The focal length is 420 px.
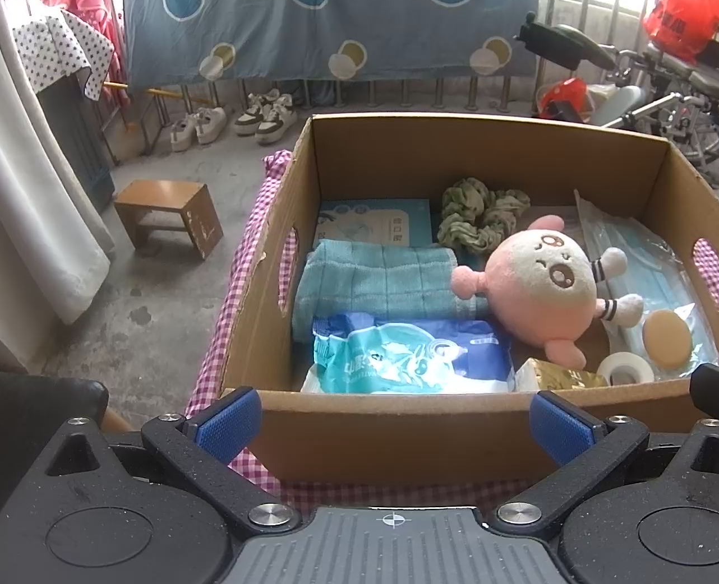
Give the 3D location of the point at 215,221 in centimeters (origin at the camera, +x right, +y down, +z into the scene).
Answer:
(-38.7, -18.7, 107.4)

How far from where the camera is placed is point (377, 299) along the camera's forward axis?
1.015 feet

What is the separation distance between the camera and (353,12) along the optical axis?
4.290ft

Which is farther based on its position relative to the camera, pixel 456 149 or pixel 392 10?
pixel 392 10

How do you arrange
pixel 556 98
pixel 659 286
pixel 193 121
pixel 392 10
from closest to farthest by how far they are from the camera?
pixel 659 286 < pixel 556 98 < pixel 392 10 < pixel 193 121

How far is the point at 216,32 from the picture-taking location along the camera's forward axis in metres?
1.371

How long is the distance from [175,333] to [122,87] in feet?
4.250

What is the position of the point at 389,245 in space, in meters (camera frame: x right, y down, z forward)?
(0.024, -0.038, 0.343)

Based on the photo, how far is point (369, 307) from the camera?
1.004 ft

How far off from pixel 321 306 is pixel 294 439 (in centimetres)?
12.6

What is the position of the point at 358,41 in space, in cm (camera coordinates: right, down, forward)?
(-2.4, -94.5, 139.5)

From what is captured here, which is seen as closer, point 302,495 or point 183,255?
point 302,495

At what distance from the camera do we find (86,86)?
40.21 inches

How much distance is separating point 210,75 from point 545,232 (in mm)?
1675

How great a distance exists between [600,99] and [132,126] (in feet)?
6.099

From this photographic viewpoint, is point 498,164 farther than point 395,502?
Yes

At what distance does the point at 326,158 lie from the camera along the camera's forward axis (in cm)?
37.0

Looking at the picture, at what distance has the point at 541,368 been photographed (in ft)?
0.771

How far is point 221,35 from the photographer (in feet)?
4.523

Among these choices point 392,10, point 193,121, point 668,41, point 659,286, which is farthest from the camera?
point 193,121

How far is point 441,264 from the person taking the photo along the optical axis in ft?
1.055

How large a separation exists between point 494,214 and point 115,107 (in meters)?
1.887

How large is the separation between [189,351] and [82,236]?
1.430ft
